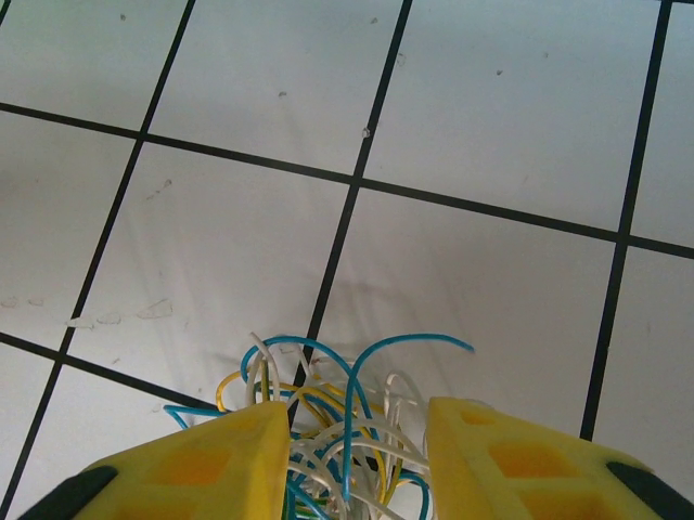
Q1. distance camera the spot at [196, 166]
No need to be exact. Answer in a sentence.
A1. The spot at [196, 166] has a depth from the camera of 182 mm.

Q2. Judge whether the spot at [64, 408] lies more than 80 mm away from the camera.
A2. yes

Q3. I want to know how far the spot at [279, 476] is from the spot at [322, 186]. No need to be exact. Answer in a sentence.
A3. Measured in 3D, the distance from the spot at [279, 476] to the spot at [322, 186] is 114 mm.

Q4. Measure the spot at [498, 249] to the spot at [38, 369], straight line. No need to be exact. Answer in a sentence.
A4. Between the spot at [498, 249] and the spot at [38, 369], the distance is 191 mm.

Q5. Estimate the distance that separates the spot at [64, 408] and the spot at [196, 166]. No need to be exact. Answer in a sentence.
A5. The straight-line distance between the spot at [64, 408] and the spot at [196, 166] is 113 mm.

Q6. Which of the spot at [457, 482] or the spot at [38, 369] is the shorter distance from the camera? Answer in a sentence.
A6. Measured from the camera, the closer of the spot at [457, 482] and the spot at [38, 369] is the spot at [457, 482].

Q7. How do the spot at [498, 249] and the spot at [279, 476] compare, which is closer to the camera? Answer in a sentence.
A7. From the camera's viewpoint, the closer of the spot at [498, 249] and the spot at [279, 476] is the spot at [279, 476].

